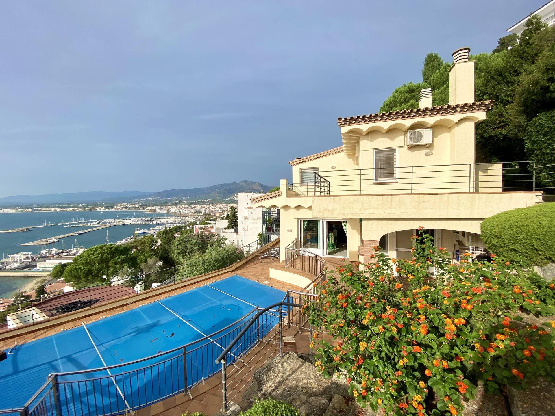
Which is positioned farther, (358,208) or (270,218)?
(270,218)

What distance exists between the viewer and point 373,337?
2771mm

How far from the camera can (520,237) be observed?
5.70 meters

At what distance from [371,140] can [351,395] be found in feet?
28.5

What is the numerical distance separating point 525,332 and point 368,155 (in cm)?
813

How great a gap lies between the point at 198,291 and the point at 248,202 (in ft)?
116

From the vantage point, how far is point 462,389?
2264mm

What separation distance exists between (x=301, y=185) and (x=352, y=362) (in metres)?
12.7

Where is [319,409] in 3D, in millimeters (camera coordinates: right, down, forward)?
(613, 2957, 3500)

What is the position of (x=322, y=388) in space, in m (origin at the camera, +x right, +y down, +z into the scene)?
(0.78, 3.12, 4.12)

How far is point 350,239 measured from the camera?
12.3 metres

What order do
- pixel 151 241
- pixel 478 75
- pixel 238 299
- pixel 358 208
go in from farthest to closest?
1. pixel 151 241
2. pixel 478 75
3. pixel 238 299
4. pixel 358 208

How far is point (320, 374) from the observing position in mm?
4395

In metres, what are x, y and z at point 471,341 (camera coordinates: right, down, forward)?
(2.02, 1.39, 2.48)

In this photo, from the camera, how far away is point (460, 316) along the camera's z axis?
8.72ft

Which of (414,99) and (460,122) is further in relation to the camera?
(414,99)

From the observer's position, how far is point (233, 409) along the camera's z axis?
13.3ft

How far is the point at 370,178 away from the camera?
32.5 feet

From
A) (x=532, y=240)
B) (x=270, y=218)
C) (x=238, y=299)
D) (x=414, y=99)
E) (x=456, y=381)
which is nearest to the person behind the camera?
(x=456, y=381)

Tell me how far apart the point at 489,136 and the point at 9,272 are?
120015 mm

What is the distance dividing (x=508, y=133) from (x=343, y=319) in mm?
14449

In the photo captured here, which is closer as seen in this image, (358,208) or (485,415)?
(485,415)

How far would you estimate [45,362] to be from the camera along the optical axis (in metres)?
6.60
